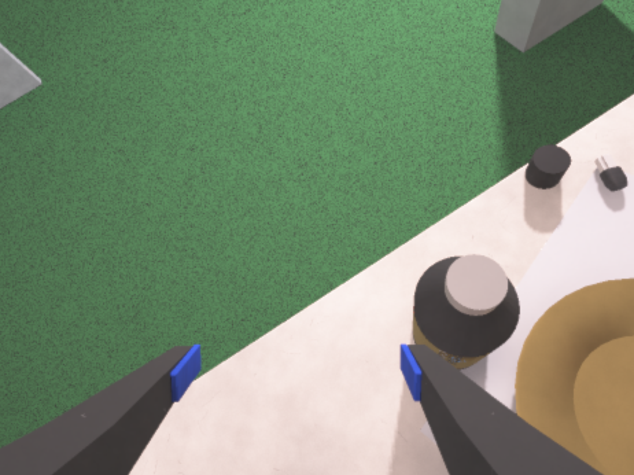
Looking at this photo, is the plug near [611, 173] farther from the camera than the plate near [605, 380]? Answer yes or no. yes
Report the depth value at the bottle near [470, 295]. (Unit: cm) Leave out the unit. 19.7
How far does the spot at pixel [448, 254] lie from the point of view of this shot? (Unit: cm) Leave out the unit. 35.9
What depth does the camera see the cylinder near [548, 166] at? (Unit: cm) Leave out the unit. 34.4
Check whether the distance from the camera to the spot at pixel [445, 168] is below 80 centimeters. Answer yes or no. no
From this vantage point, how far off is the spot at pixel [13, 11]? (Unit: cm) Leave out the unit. 213.5
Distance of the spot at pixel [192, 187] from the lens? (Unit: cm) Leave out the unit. 136.9
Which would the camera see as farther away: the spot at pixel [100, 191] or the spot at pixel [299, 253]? spot at pixel [100, 191]
